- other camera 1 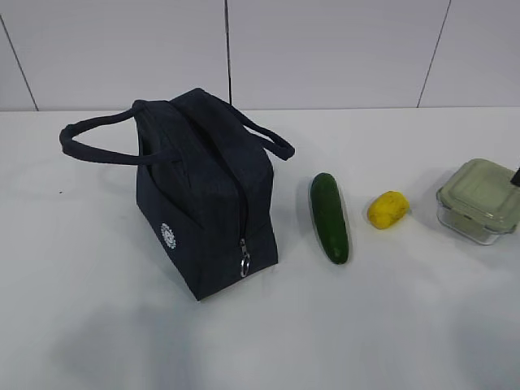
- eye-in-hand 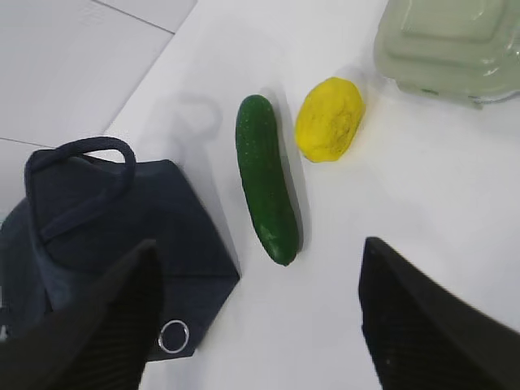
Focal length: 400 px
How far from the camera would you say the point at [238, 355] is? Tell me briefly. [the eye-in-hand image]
Looks like 399 millimetres.
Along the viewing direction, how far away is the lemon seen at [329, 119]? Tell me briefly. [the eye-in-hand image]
Somewhere near 302 millimetres.
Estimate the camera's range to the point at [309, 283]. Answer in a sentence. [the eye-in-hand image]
It's roughly 342 millimetres from the lens.
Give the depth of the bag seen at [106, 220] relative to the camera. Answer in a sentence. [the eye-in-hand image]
I'd estimate 357 millimetres.
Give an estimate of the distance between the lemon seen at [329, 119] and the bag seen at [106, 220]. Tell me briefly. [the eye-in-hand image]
Straight line: 213 millimetres.
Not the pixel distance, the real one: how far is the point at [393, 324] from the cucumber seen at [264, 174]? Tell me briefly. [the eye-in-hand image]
Roughly 271 millimetres in a straight line.
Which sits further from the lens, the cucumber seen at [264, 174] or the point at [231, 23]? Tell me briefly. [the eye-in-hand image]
the point at [231, 23]
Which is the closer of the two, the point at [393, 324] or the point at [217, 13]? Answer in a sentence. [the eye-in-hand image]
The point at [393, 324] is closer to the camera.
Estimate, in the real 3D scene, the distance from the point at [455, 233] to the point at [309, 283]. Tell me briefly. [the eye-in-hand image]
Estimated: 132 millimetres.
